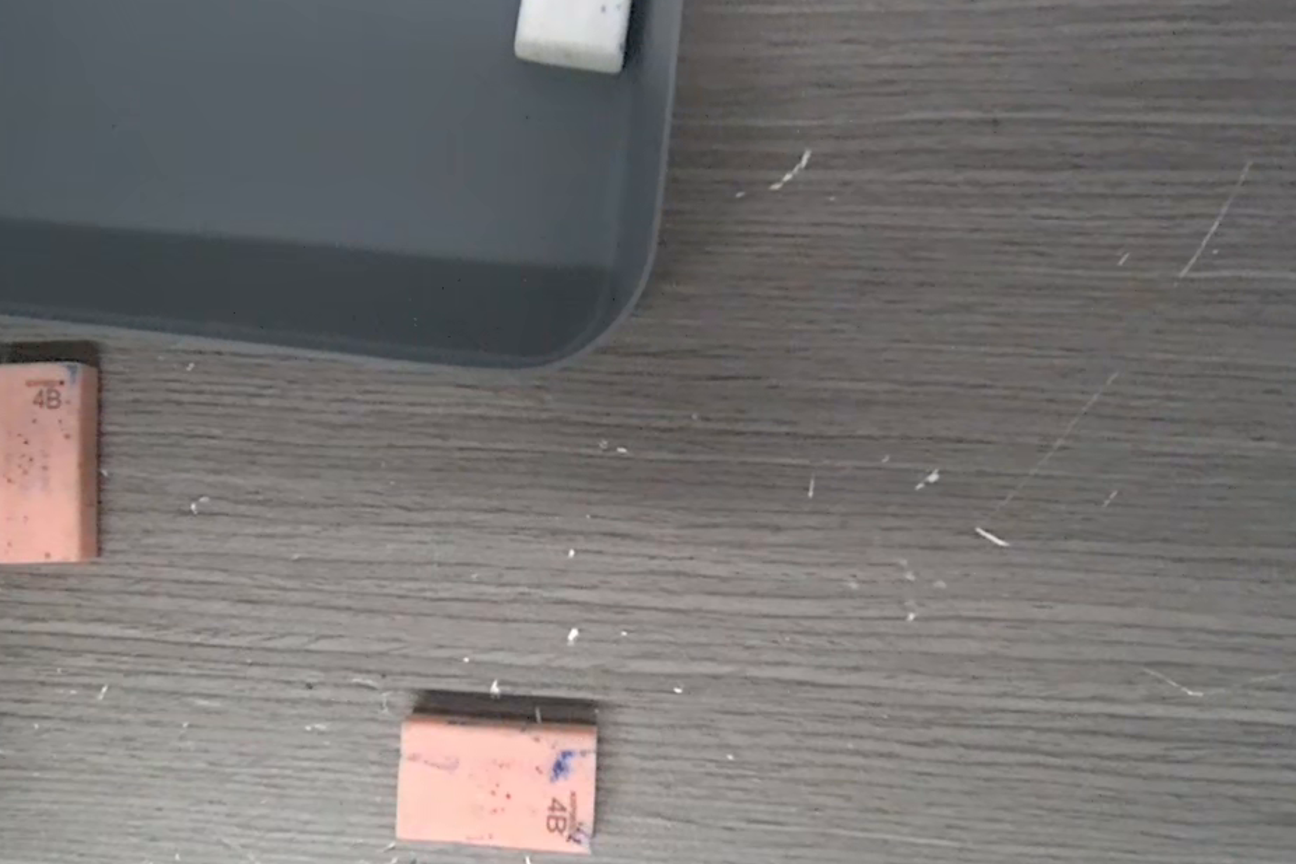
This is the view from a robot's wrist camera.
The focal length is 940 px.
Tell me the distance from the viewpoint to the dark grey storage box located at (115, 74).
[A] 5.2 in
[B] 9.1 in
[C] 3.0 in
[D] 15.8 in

[B]

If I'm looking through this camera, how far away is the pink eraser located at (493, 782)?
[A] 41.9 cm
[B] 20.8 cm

[B]

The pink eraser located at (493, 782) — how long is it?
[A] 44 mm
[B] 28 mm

[A]

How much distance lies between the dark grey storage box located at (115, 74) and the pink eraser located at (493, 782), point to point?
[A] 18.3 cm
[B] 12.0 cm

[A]

